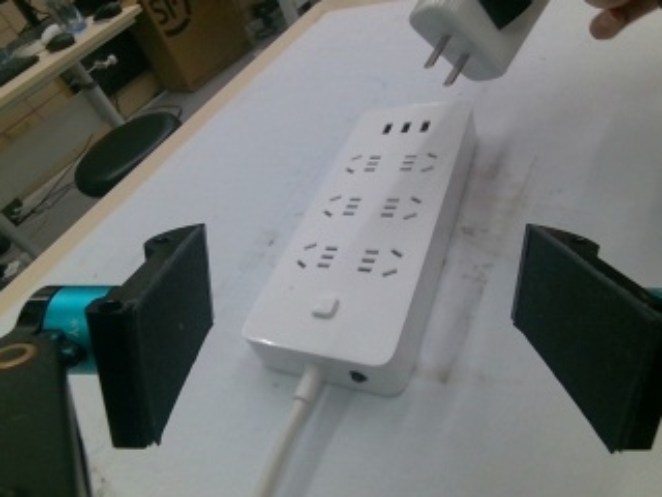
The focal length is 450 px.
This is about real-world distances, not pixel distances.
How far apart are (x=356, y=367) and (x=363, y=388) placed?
1.9cm

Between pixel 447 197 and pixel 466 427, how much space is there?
0.424 ft

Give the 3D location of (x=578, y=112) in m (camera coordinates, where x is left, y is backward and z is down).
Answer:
(-0.175, -0.320, -0.096)

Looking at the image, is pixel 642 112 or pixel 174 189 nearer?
pixel 642 112

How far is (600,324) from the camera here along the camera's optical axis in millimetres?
80

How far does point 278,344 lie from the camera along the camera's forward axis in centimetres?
22.2

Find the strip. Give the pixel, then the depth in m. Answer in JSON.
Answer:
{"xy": [371, 249], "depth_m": 0.248}

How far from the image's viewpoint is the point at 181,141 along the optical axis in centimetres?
50.1

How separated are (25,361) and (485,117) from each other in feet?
1.156

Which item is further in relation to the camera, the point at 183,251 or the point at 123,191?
the point at 123,191

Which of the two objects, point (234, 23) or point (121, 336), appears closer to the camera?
point (121, 336)

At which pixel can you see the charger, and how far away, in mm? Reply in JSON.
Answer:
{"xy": [474, 36], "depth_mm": 188}

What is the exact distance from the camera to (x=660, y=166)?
264 millimetres

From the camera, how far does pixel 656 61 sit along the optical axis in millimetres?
333

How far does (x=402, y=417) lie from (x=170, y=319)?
15.5 centimetres

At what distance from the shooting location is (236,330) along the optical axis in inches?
10.95

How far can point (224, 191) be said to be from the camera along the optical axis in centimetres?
39.6

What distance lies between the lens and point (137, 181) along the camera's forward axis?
0.473m

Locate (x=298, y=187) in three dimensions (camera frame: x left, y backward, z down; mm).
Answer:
(26, -363, -50)
